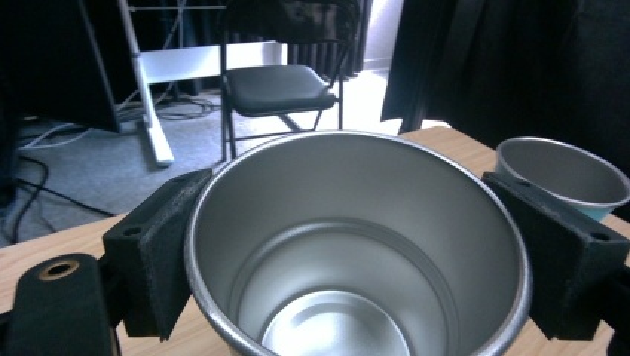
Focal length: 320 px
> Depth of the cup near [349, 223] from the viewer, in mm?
105 mm.
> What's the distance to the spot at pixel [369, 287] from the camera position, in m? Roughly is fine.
0.11 m.
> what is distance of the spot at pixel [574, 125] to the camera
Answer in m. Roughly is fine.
1.11 m.
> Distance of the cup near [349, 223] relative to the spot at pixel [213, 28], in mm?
2111 mm.
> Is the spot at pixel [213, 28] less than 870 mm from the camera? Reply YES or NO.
NO.
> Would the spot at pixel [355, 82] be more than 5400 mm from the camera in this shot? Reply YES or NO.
NO.
